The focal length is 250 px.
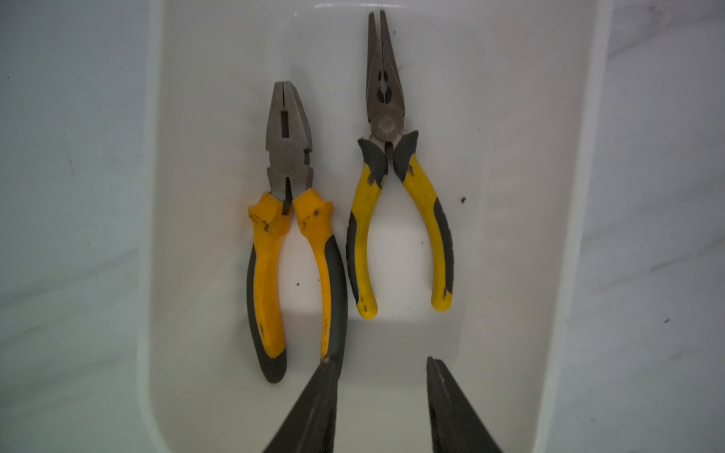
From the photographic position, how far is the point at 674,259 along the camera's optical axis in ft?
0.49

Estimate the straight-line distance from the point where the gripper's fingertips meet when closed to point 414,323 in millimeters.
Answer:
70

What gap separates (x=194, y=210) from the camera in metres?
0.12

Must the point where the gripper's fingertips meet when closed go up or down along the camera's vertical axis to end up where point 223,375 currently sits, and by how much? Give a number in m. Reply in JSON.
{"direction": "down", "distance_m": 0.028}

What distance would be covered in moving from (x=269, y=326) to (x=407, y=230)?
0.324ft

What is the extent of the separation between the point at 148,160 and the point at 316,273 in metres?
0.10

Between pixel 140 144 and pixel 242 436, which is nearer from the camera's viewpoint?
pixel 242 436

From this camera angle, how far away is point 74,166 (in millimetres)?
167

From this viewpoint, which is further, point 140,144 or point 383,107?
point 140,144

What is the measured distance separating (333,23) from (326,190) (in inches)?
3.62

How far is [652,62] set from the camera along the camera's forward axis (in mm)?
142

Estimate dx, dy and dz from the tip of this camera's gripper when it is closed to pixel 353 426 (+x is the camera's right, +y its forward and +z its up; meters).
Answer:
(-0.014, 0.072, -0.072)

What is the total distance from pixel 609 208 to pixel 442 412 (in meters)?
0.15

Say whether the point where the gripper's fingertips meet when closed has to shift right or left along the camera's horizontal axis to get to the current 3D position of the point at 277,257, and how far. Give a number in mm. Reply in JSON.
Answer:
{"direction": "left", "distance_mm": 60}

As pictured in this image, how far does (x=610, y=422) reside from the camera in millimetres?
158

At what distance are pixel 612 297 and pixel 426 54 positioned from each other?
0.17 m

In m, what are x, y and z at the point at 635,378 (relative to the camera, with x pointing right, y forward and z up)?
(0.159, 0.155, -0.086)

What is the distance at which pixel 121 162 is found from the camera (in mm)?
165

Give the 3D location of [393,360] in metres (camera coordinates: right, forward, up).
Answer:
(0.012, 0.163, -0.080)

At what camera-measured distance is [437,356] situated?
0.16 metres

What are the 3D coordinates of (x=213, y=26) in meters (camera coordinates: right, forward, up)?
(-0.077, 0.121, 0.090)

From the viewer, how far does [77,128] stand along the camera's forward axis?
165mm

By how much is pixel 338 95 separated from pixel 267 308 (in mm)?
127

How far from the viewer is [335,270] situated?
147 mm
